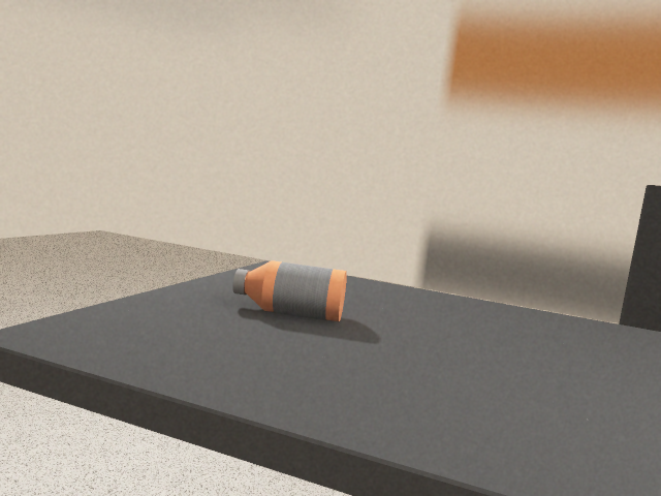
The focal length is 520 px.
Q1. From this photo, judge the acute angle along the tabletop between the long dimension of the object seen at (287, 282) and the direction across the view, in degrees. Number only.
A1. 7

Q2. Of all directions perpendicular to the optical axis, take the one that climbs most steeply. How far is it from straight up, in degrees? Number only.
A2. 8

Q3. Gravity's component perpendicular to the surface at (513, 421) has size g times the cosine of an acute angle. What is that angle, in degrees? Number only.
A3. 0

